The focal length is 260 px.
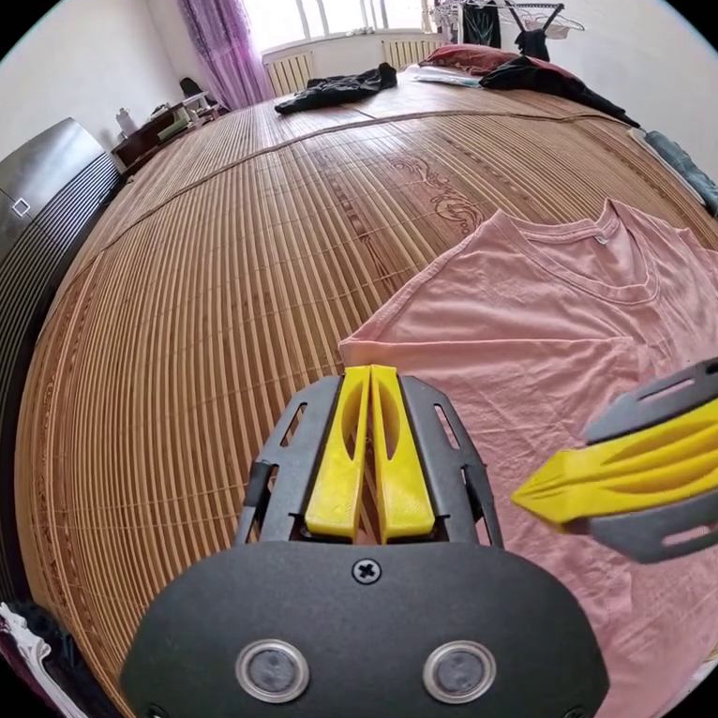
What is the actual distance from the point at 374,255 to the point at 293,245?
0.101 m

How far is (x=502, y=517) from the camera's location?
147 mm

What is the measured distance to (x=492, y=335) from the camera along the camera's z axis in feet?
0.662

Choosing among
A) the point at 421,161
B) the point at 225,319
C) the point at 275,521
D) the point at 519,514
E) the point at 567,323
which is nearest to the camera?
the point at 275,521

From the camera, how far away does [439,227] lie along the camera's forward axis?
10.54 inches

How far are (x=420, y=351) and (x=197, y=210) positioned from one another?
48.3 centimetres

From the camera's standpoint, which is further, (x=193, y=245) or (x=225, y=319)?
(x=193, y=245)

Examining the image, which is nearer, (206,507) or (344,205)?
(206,507)

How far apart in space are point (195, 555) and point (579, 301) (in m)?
0.427

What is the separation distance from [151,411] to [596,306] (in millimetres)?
469

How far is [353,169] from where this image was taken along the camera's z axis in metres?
0.353

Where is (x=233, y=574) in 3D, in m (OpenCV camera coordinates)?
(-0.027, 0.046, 0.042)

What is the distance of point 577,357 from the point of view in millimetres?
181

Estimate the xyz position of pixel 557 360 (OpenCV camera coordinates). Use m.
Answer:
(0.164, -0.001, 0.184)

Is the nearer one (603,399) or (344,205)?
(603,399)

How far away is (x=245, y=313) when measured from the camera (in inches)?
10.22

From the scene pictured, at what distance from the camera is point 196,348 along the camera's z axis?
0.252 meters

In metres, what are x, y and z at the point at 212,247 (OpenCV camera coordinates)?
(-0.207, -0.158, 0.327)

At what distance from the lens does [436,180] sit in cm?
31.2

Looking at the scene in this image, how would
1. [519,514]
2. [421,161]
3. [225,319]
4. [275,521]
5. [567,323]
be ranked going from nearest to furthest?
1. [275,521]
2. [519,514]
3. [567,323]
4. [225,319]
5. [421,161]

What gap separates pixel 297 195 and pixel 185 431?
1.122 ft

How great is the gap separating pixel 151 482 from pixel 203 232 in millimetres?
355

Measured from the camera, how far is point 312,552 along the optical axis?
0.157ft
